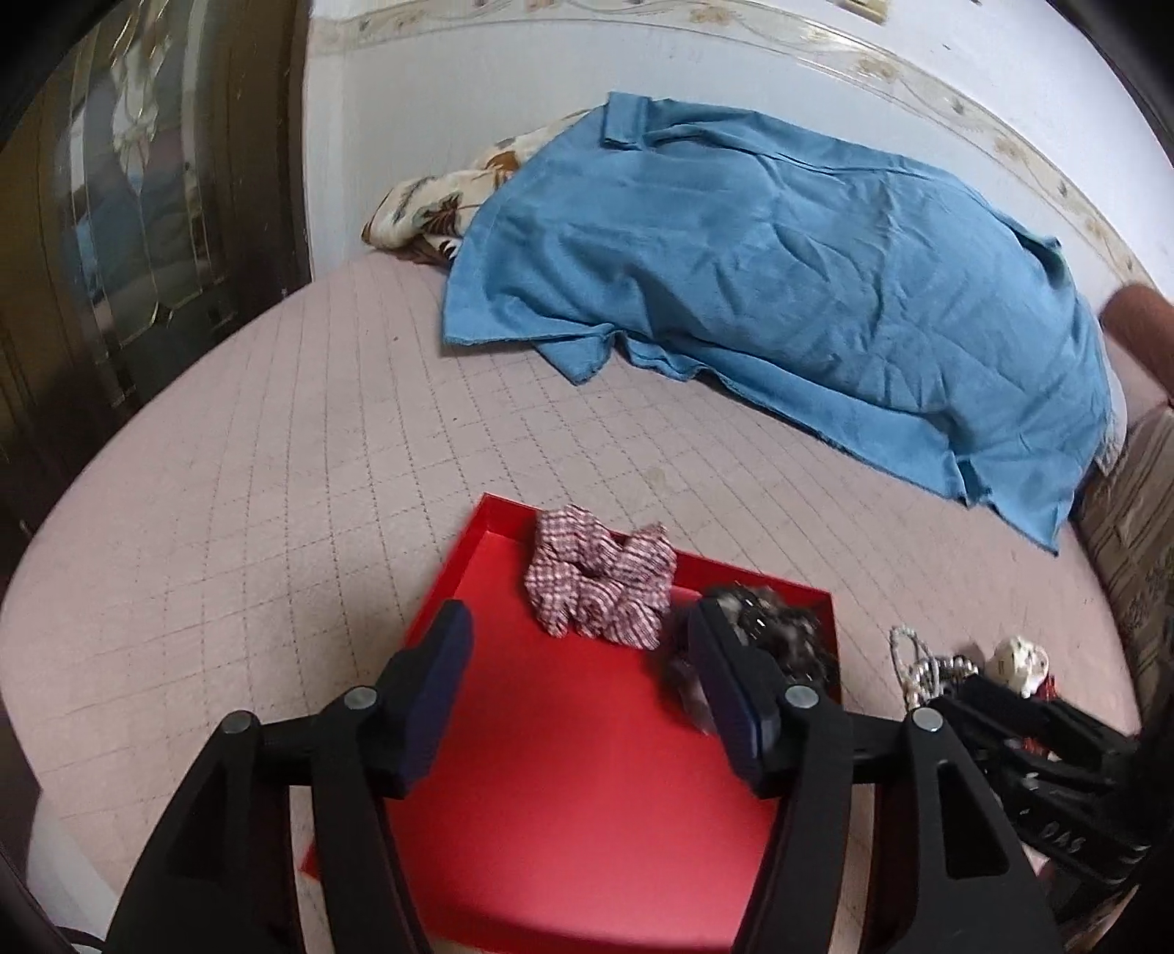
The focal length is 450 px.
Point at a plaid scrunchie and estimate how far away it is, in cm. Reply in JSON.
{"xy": [593, 584], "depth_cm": 23.9}
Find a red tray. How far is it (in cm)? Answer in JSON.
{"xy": [577, 820], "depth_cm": 17.6}
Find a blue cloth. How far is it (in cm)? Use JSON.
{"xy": [845, 286], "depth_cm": 39.8}
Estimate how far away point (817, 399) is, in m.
0.46
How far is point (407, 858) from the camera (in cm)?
14.5
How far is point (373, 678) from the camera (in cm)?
21.2
